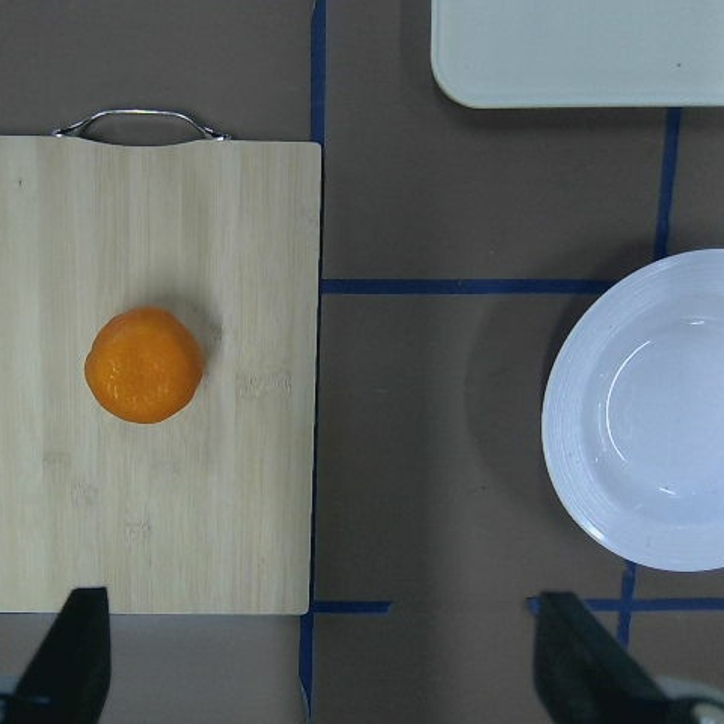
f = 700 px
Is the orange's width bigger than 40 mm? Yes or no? yes
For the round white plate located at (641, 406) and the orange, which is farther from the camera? the round white plate
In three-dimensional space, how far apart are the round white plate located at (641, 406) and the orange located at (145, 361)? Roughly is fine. 351 mm
